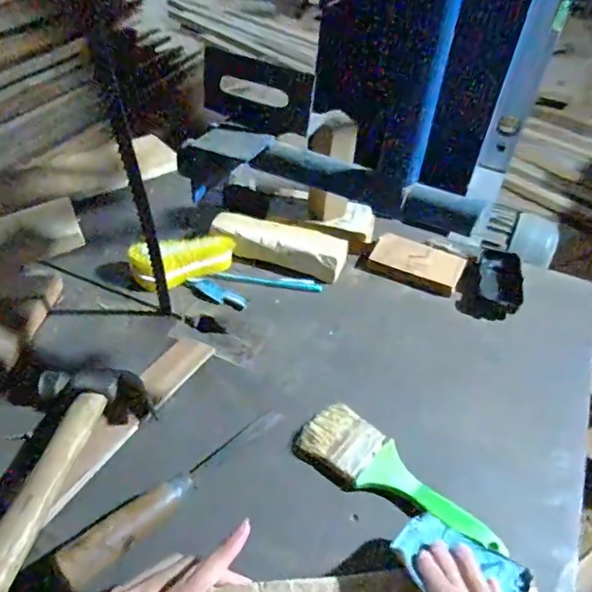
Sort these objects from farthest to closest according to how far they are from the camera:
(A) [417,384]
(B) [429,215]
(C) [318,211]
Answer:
1. (C) [318,211]
2. (A) [417,384]
3. (B) [429,215]

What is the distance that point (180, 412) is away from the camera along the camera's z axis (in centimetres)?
50.0

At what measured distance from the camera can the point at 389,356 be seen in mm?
601

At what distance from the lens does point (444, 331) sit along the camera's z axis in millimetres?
633

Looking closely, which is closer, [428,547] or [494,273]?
[428,547]

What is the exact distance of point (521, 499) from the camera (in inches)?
18.84

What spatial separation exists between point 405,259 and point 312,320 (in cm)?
16.2

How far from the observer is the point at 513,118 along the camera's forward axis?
853 mm

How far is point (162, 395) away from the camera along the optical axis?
1.669 ft

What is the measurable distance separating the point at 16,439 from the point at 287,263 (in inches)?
14.06

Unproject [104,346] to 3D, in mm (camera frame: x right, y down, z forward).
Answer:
(-202, 53, 544)

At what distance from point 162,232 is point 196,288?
138 millimetres

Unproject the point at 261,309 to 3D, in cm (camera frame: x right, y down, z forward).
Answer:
(-4.1, 1.7, 61.8)

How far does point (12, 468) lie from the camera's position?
0.458 meters

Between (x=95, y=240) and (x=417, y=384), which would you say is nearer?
(x=417, y=384)

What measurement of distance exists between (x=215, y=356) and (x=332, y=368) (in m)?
0.129

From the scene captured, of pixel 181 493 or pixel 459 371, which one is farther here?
pixel 459 371

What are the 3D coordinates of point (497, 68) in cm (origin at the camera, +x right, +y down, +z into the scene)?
(29.5, -33.2, 77.1)

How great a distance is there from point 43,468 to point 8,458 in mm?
70

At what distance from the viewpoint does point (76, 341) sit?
0.542 meters

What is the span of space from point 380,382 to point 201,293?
241mm

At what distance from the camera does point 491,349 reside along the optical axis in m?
0.614

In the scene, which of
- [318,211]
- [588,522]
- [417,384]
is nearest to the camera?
[417,384]
